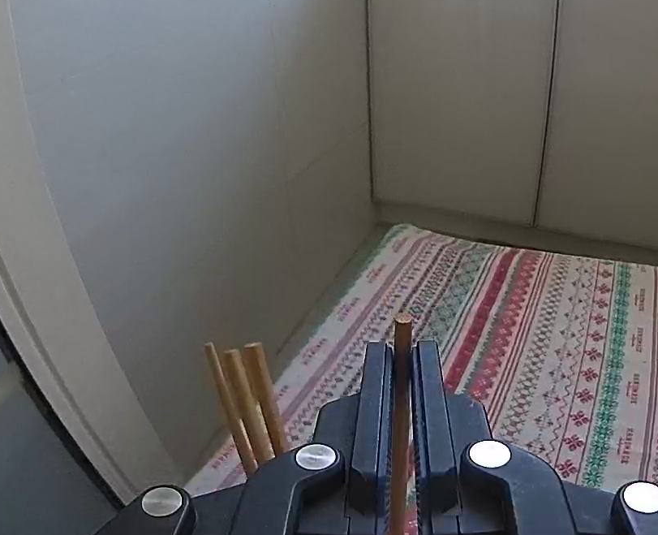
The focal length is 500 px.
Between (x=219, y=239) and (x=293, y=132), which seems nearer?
(x=219, y=239)

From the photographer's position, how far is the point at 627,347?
17.77 inches

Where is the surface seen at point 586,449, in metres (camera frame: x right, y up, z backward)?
(0.216, -0.163, -0.369)

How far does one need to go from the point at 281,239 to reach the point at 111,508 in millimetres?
560

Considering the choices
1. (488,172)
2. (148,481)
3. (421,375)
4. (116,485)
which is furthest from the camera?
(488,172)

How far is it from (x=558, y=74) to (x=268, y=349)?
2.560 ft

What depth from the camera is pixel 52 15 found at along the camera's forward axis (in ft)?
1.255

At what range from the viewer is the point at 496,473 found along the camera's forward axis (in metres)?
0.075

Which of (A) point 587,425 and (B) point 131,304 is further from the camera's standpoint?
(B) point 131,304

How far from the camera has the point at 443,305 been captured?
1.773 feet

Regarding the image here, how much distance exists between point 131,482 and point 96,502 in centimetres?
4.7

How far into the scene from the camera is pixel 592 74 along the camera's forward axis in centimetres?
82.2

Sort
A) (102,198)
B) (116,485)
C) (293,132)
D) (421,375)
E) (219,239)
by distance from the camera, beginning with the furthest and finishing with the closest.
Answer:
1. (293,132)
2. (219,239)
3. (102,198)
4. (116,485)
5. (421,375)

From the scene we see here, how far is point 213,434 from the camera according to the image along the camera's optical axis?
802 mm

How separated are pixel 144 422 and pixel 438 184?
881 millimetres

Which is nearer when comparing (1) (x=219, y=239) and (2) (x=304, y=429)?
(2) (x=304, y=429)

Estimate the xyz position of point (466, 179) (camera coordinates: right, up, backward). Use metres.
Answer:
(0.311, 0.199, -1.091)

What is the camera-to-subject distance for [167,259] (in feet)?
2.090

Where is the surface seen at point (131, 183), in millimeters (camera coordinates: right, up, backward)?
(-235, 94, -550)

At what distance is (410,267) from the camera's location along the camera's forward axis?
603 mm

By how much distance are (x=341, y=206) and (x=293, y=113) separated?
30.0 centimetres

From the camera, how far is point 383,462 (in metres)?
0.083

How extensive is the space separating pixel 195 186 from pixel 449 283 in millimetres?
359
